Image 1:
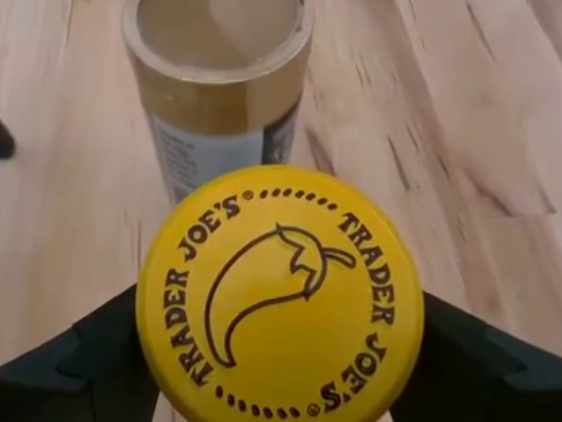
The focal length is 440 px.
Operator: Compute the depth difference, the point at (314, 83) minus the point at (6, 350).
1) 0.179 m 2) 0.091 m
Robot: 2
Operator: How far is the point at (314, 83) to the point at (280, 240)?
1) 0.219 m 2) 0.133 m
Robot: 1
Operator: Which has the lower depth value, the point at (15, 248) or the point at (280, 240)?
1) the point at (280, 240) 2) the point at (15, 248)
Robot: 1
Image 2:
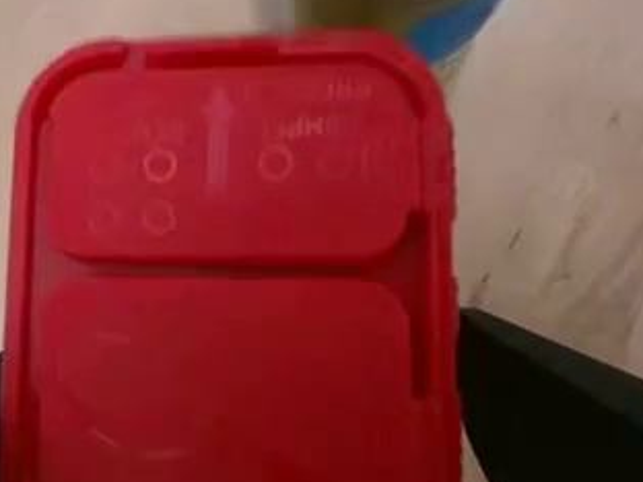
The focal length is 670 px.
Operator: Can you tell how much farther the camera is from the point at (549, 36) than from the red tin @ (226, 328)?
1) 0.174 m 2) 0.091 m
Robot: 2
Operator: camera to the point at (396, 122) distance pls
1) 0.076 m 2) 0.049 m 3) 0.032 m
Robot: 1
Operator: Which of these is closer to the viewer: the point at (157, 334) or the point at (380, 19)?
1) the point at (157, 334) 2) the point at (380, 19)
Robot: 1
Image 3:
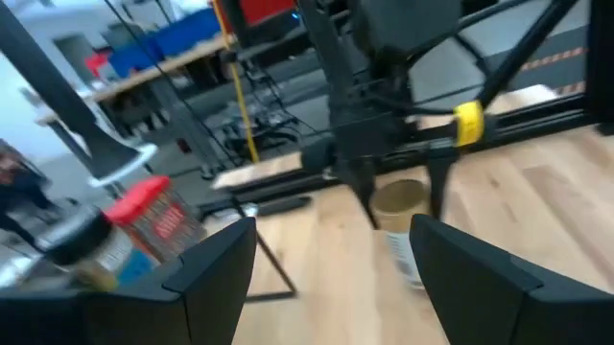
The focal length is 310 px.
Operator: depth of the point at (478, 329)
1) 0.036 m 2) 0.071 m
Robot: 2
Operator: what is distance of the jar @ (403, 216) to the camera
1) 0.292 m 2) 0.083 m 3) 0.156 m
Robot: 1
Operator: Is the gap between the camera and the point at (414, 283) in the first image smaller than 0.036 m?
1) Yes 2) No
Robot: 2
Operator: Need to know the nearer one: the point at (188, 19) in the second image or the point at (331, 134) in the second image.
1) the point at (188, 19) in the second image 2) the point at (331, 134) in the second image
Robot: 2
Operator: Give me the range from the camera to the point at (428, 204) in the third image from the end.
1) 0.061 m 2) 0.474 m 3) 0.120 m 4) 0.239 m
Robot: 4
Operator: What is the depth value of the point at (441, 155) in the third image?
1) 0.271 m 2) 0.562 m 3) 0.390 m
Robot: 1
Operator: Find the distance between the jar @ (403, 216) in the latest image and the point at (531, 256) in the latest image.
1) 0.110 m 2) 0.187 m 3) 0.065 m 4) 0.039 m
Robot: 2
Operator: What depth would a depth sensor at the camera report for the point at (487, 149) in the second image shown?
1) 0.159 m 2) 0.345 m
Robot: 1
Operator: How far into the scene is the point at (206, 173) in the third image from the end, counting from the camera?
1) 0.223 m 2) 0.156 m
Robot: 2
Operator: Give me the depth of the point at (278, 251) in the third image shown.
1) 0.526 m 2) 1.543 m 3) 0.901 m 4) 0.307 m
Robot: 1
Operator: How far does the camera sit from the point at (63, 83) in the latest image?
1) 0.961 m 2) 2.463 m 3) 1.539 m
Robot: 3
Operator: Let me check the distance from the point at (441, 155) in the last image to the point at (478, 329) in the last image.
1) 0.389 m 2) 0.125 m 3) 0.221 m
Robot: 3
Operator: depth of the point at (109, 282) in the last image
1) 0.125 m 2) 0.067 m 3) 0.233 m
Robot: 3
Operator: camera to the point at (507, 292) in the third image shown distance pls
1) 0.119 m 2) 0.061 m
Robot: 2
